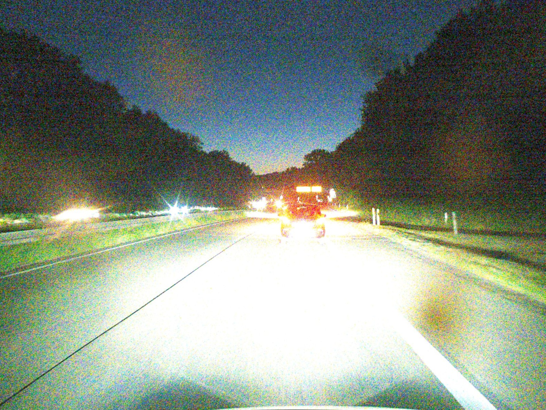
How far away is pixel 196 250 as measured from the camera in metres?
17.5

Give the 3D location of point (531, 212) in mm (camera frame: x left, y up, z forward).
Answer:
(-17772, -509, 37202)

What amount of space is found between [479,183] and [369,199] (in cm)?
3409

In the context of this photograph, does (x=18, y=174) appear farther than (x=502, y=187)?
Yes

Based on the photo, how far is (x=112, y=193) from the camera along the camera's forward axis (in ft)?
256

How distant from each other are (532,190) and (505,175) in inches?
108

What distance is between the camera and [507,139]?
37.9m

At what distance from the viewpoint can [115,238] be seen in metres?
20.2

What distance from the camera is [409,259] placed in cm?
1554

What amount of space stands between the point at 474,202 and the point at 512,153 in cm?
585

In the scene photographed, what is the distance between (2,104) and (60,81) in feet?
57.3

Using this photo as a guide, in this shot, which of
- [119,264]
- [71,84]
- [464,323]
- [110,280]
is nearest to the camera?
[464,323]

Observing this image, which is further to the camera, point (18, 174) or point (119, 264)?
point (18, 174)

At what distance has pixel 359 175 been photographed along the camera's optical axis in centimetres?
6945

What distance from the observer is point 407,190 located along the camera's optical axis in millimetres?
55168

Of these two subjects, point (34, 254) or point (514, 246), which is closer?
point (34, 254)

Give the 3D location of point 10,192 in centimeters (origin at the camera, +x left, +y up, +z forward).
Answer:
(2526, 115, 5394)

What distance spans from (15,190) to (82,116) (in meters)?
9.32

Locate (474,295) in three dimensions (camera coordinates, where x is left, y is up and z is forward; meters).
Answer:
(-3.45, -1.47, 9.31)

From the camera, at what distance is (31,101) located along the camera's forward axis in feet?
169

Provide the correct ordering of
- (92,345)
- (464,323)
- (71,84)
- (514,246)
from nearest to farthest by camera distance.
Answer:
1. (92,345)
2. (464,323)
3. (514,246)
4. (71,84)

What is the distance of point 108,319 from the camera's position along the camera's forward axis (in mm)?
7211

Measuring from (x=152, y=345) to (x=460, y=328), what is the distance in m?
3.81
